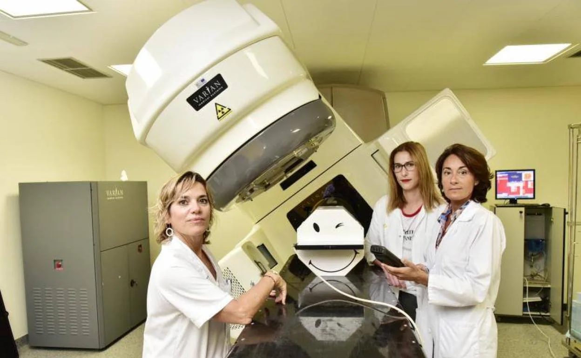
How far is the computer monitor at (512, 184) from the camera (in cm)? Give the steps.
Endpoints: (495, 186), (535, 186)
Actual span: about 33.9 cm
Span in the image = 535 - 495 = 40 px
Focal length: about 370 px
Depth = focal length * actual span / span in the image = 370 * 33.9 / 40 = 313.6 cm
